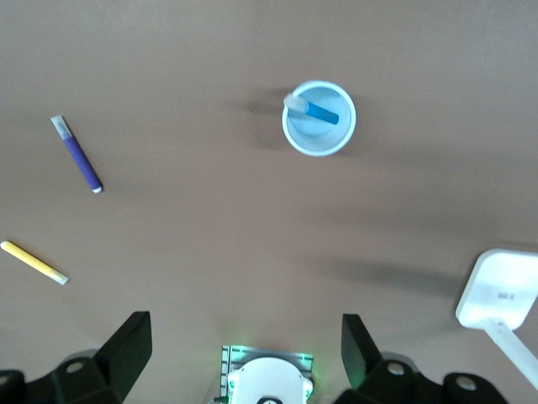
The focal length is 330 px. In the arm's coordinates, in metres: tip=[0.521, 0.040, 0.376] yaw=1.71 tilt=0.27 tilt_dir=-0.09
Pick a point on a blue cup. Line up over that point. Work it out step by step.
Blue cup: at (329, 139)
Spot straight below the gripper: (276, 151)
Gap right in the image ≈ 0.076 m
Gap up in the image ≈ 0.031 m
Image right, in the arm's axes = (cos(yaw), sin(yaw)) = (cos(1.71), sin(1.71)) = (-0.139, 0.990)
Image up, in the arm's axes = (-sin(yaw), cos(yaw)) = (-0.990, -0.139)
Move = gap right × image right + gap up × image up = 0.076 × (-0.139, 0.990) + 0.031 × (-0.990, -0.139) = (-0.041, 0.071) m
New position = tip + move = (0.521, 0.040) + (-0.041, 0.071) = (0.480, 0.111) m
Distance to move = √((-0.041)² + 0.071²) = 0.082 m
Already lined up (within 0.02 m)? 0.082 ≥ 0.02, so no
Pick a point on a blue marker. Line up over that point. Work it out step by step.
Blue marker: at (318, 110)
Spot straight below the gripper: (276, 151)
Gap right in the image ≈ 0.057 m
Gap up in the image ≈ 0.071 m
Image right, in the arm's axes = (cos(yaw), sin(yaw)) = (cos(1.71), sin(1.71)) = (-0.139, 0.990)
Image up, in the arm's axes = (-sin(yaw), cos(yaw)) = (-0.990, -0.139)
Move = gap right × image right + gap up × image up = 0.057 × (-0.139, 0.990) + 0.071 × (-0.990, -0.139) = (-0.078, 0.047) m
New position = tip + move = (0.521, 0.040) + (-0.078, 0.047) = (0.443, 0.087) m
Distance to move = √((-0.078)² + 0.047²) = 0.091 m
Already lined up (within 0.02 m)? 0.091 ≥ 0.02, so no
